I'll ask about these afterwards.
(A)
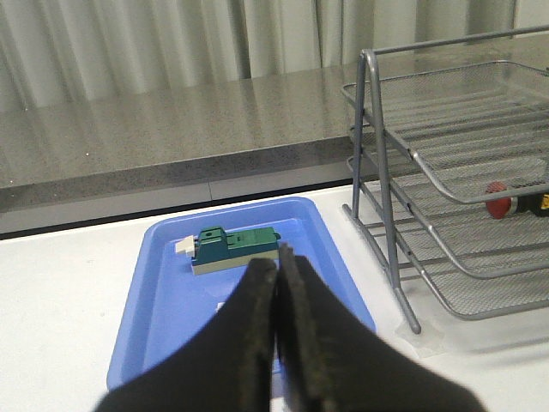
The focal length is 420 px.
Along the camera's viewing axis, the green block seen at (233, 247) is 56.7 centimeters out.
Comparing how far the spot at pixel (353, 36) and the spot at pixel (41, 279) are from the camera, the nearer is the spot at pixel (41, 279).
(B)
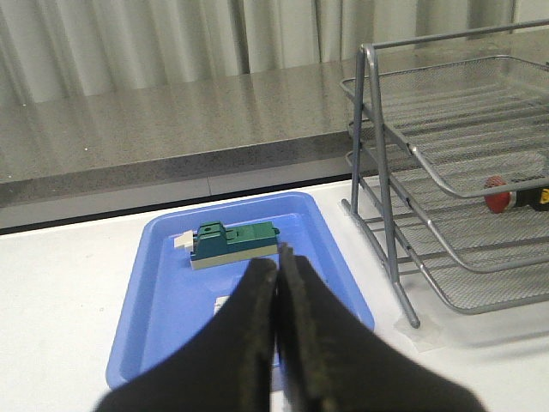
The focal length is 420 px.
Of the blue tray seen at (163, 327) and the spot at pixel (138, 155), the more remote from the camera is the spot at pixel (138, 155).
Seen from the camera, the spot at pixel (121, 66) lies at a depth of 122.5 centimeters.
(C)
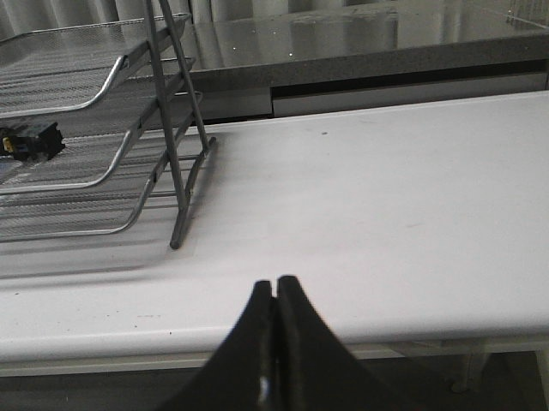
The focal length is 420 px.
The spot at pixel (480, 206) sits 44.6 centimeters from the camera.
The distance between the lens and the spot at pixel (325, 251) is 40.9 centimeters.
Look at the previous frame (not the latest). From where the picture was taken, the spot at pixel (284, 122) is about 80.7 centimeters away.
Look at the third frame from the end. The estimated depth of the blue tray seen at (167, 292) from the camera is 54.6 centimeters.
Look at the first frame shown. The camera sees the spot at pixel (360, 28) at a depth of 122.3 centimeters.
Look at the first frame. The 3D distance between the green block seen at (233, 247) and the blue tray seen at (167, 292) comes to 10.1 centimeters.
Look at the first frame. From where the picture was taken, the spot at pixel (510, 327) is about 43.6 centimeters away.
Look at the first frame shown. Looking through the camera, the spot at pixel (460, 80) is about 65.1 centimeters away.
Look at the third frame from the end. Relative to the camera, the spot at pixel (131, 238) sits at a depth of 68.6 centimeters.
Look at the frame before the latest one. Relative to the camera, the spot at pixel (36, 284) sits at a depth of 59.5 centimeters.
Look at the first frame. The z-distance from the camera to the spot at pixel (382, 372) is 6.6 centimeters.
